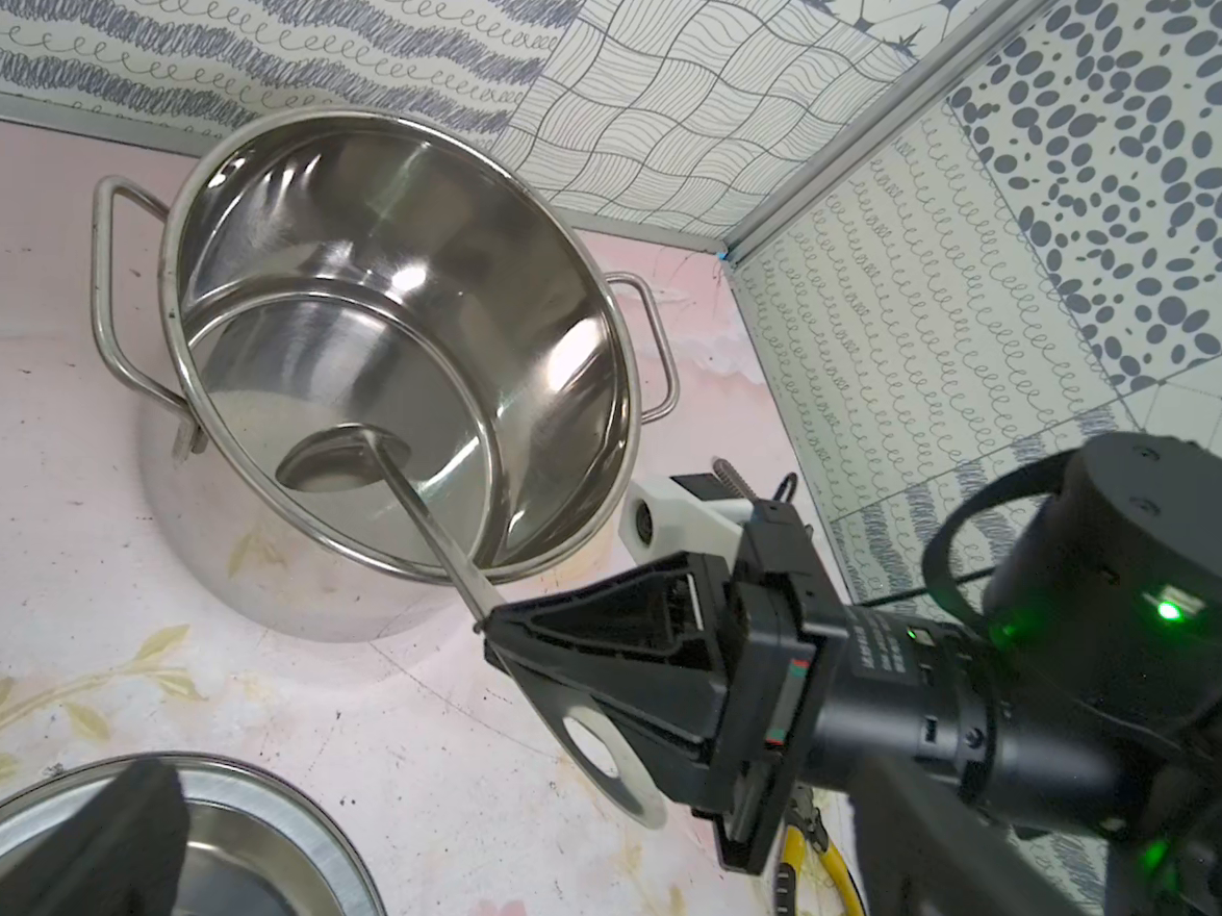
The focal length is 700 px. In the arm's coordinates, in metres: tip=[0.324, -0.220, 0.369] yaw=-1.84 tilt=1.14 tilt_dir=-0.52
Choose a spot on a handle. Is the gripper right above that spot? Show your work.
Handle: at (103, 299)
Where the gripper would land: (181, 884)
Error right in the image ≈ -0.095 m
Error up in the image ≈ 0.172 m
Image right, in the arm's axes = (cos(yaw), sin(yaw)) = (cos(-1.84), sin(-1.84)) = (-0.266, -0.964)
Image up, in the arm's axes = (-sin(yaw), cos(yaw)) = (0.964, -0.266)
Move = error right × image right + error up × image up = -0.095 × (-0.266, -0.964) + 0.172 × (0.964, -0.266) = (0.191, 0.046) m
Goal = tip + move = (0.324, -0.220) + (0.191, 0.046) = (0.515, -0.174) m
Length of the move = √(0.191² + 0.046²) = 0.196 m
Lined up (within 0.02 m)? 0.196 ≥ 0.02, so no
